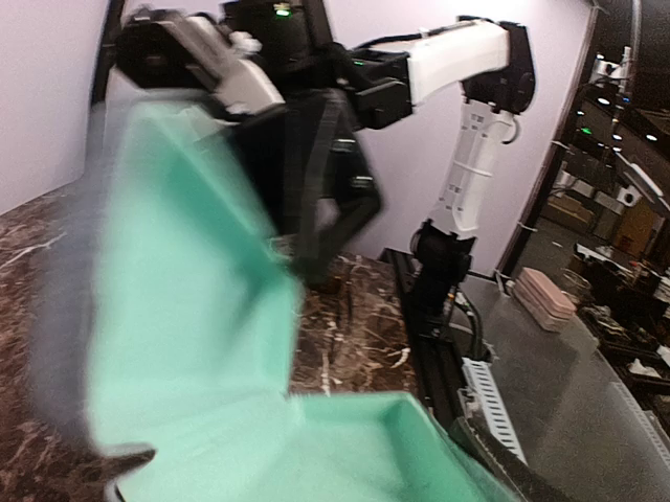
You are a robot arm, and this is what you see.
depth of point (344, 44)	23.8 inches
depth reading for point (424, 257)	20.8 inches
point (574, 104) vs point (400, 86) nearer	point (400, 86)
range to point (575, 343)	24.3 inches
distance from point (494, 380) to point (400, 86)	16.1 inches
point (28, 168) observed depth	20.2 inches
d(point (424, 257), point (28, 168))	29.1 inches
point (574, 104) to point (344, 44) dist	19.7 inches
